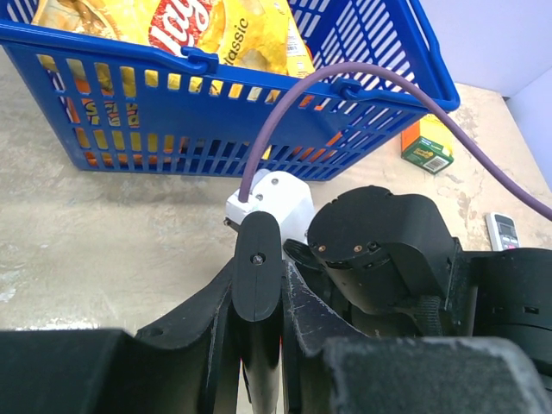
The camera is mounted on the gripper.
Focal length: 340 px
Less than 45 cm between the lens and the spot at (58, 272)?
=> yes
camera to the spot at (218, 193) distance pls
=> 42.1 cm
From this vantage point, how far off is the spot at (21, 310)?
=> 30.0 cm
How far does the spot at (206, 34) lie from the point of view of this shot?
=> 28.9 cm
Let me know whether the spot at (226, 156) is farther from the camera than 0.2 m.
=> yes
